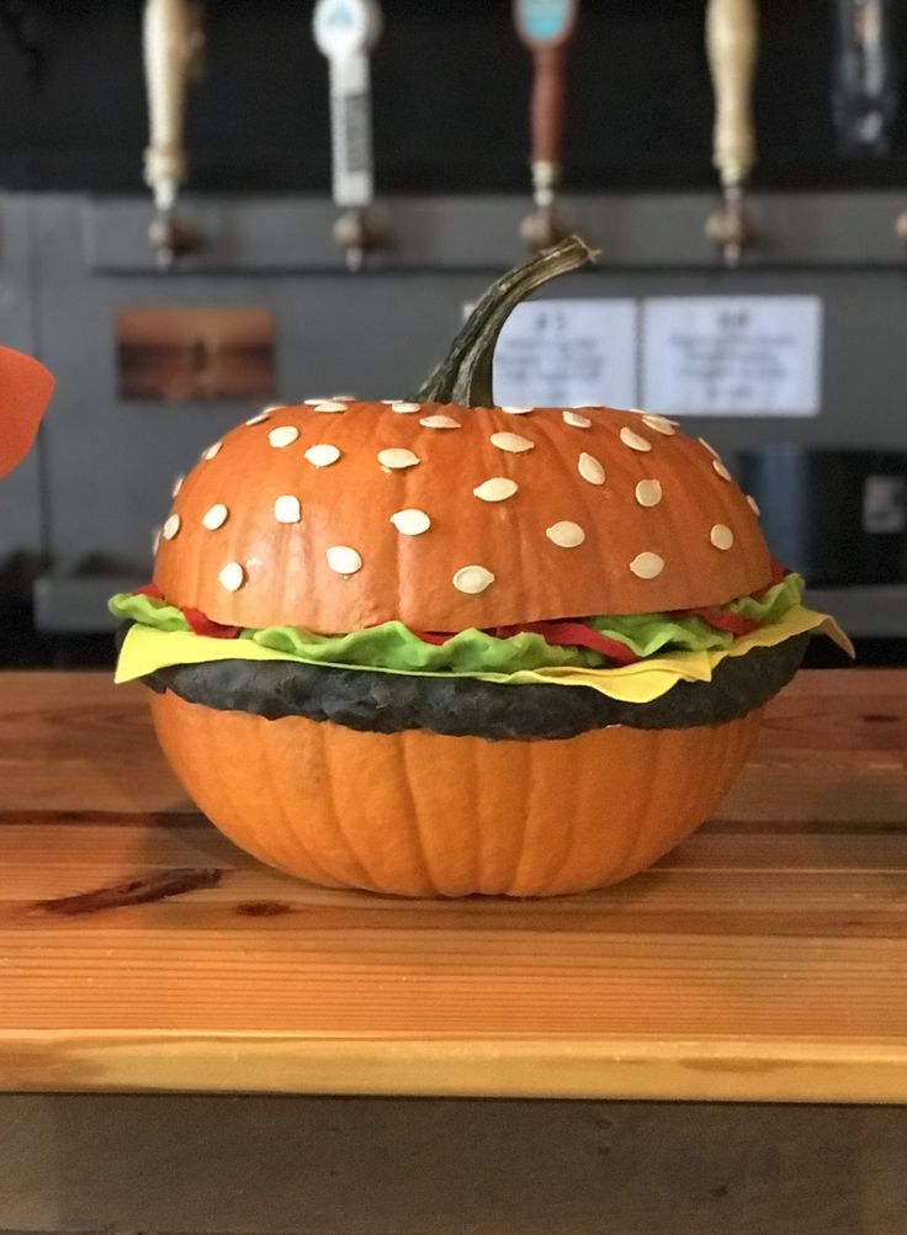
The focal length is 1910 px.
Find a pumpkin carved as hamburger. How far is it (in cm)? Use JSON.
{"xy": [462, 634], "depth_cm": 81.7}
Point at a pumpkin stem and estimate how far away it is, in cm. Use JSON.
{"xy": [489, 326], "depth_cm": 90.2}
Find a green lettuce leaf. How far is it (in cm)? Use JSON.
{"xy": [479, 643], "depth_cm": 81.6}
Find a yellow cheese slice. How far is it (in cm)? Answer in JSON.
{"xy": [610, 684], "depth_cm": 82.3}
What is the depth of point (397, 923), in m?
0.88
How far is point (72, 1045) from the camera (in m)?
0.76
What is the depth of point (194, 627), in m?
0.87
